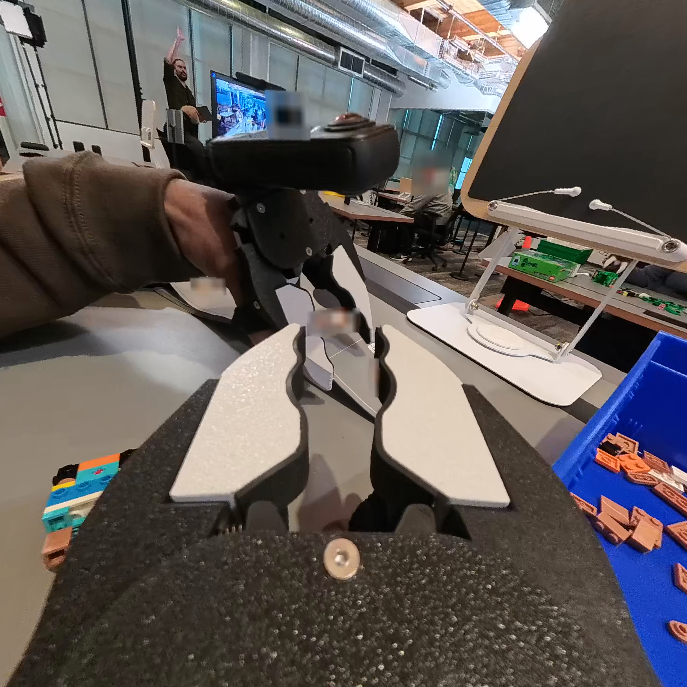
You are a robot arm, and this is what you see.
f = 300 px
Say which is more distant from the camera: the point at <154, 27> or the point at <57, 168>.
point at <154, 27>

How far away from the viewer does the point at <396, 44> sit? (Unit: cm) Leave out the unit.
488.5

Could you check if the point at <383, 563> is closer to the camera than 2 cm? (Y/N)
N.

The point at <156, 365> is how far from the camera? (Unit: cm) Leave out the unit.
26.0

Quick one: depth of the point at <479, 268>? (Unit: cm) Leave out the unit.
463.8

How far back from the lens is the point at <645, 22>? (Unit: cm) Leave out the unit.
33.5

